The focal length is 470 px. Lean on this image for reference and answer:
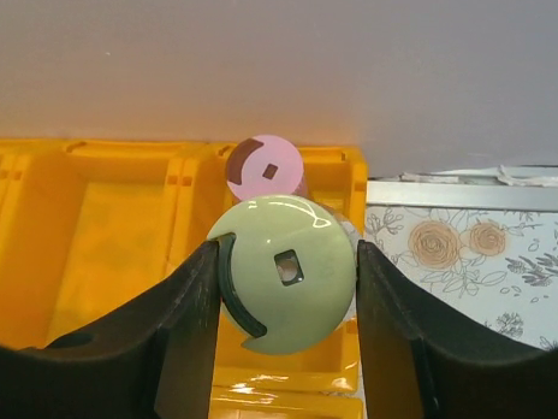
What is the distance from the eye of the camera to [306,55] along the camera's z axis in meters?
0.287

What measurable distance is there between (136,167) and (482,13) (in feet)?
0.874

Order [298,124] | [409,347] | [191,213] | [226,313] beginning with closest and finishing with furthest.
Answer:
[409,347], [226,313], [191,213], [298,124]

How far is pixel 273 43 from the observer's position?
0.280 m

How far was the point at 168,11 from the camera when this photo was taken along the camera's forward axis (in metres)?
0.264

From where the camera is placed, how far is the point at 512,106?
1.021ft

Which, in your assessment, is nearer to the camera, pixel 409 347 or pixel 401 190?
pixel 409 347

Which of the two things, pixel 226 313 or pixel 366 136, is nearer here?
pixel 226 313

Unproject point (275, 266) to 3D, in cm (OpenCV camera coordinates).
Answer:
(-0.1, 1.5, 12.9)

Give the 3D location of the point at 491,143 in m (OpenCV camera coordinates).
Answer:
(0.165, -0.051, 0.360)

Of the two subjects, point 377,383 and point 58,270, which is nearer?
point 377,383

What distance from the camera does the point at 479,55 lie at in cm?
27.0

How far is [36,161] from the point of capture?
0.337 meters

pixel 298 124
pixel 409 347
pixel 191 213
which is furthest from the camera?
pixel 298 124

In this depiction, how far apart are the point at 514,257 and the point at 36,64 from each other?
36.4 centimetres

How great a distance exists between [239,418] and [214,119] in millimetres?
204

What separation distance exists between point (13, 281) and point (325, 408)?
220mm

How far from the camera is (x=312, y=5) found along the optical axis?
9.90 inches

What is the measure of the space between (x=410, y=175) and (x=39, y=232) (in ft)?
0.962

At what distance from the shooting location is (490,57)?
0.269m

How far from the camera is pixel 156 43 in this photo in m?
0.288

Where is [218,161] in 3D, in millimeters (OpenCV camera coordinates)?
(-44, -35, 343)
